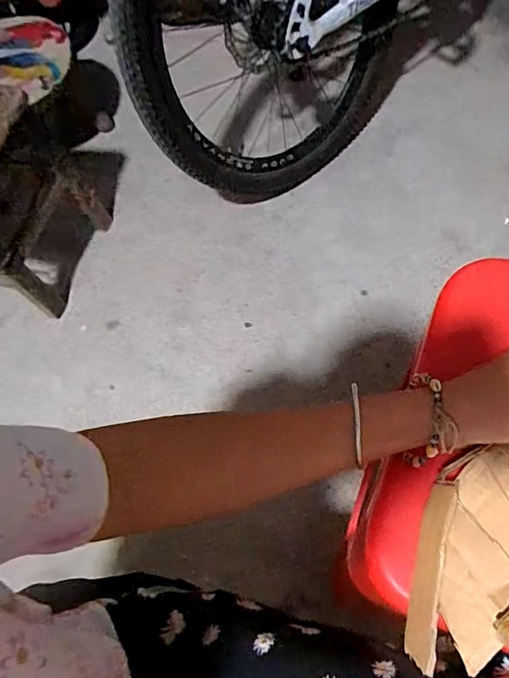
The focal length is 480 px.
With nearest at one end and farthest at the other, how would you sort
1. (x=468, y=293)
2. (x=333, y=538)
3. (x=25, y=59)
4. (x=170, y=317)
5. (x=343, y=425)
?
(x=343, y=425) → (x=468, y=293) → (x=333, y=538) → (x=170, y=317) → (x=25, y=59)

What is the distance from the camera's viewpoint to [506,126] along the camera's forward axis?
1.085m

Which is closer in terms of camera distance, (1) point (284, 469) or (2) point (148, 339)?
(1) point (284, 469)

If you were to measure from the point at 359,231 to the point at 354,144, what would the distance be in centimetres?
21.1

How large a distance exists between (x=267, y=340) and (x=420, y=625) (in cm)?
70.6

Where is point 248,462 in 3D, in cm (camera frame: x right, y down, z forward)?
(-0.1, 8.5, 32.0)

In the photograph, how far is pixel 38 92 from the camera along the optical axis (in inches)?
44.37

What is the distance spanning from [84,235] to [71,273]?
0.281 ft

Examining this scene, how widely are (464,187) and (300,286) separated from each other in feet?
1.336

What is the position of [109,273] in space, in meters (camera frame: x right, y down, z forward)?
(-0.284, -0.120, 1.116)

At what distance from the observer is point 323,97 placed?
1149mm

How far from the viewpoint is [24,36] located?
1210 mm

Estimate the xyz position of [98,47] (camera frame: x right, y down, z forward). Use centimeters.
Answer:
(-35.9, -70.5, 142.1)

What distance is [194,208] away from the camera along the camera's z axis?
1137mm

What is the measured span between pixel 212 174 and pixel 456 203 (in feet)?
1.593

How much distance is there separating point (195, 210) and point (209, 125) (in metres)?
0.237

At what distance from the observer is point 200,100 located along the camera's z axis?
896 mm

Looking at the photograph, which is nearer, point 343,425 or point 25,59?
point 343,425

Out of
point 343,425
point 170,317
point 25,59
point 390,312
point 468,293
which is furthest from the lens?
point 25,59

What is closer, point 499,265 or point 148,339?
point 499,265

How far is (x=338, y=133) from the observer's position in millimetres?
1047

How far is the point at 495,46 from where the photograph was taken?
45.74 inches

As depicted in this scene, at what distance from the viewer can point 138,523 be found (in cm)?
31.9
